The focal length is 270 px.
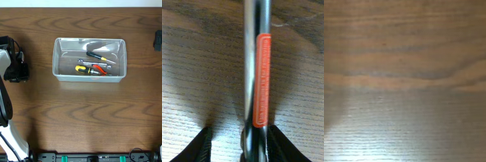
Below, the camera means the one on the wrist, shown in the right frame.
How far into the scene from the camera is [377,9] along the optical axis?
0.309 m

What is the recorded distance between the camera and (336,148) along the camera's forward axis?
1.075ft

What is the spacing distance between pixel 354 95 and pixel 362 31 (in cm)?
7.5

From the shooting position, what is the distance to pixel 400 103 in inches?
12.38

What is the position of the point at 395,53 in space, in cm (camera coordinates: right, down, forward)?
(-1.1, -3.2, 31.1)

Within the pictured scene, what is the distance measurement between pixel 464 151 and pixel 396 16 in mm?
175

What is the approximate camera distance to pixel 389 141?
1.049 feet

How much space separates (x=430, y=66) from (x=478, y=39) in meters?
0.062

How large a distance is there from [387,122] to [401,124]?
0.018 metres

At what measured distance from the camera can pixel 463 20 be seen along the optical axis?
11.77 inches

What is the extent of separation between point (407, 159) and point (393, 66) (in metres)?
0.112

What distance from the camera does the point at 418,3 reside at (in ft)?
0.995

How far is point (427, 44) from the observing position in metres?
0.306

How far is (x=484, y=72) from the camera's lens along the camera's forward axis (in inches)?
11.85

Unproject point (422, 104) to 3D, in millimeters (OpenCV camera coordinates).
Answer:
(22, 28, 312)

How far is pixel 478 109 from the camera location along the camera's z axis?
1.000 ft

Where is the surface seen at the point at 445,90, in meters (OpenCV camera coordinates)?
(0.047, 0.011, 0.307)

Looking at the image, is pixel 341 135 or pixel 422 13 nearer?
pixel 422 13

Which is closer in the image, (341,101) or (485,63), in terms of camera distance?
(485,63)

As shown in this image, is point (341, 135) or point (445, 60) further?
point (341, 135)
